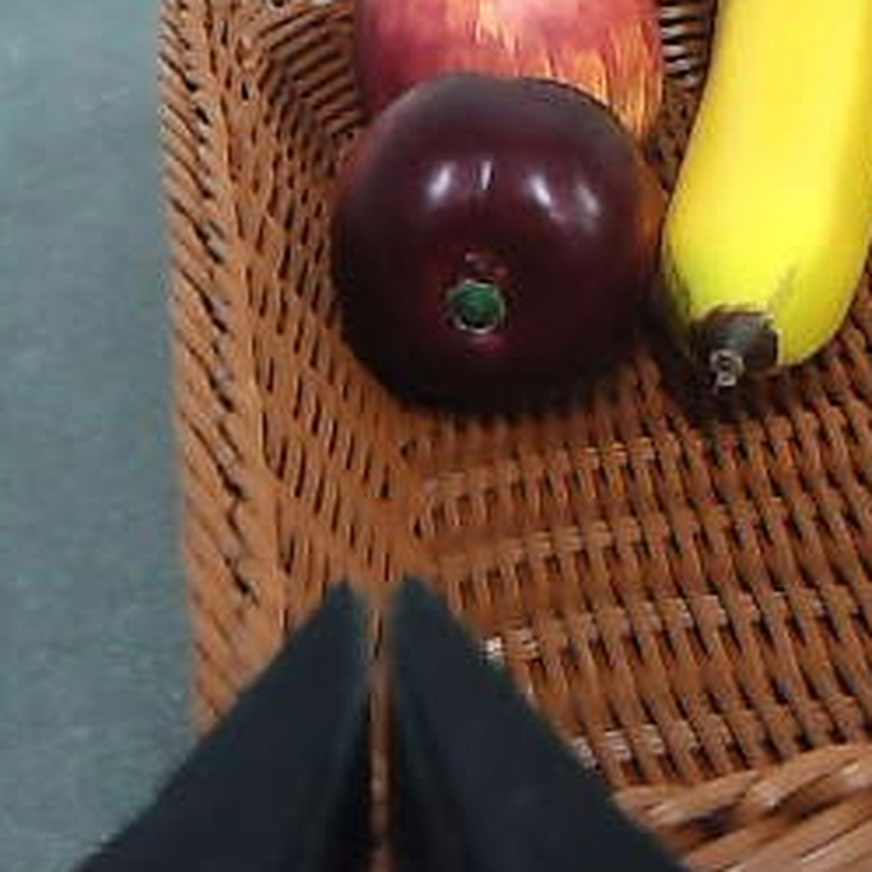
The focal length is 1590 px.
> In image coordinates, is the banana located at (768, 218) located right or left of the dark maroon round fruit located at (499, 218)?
Right.
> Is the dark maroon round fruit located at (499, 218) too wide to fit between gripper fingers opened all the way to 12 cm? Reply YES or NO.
NO.
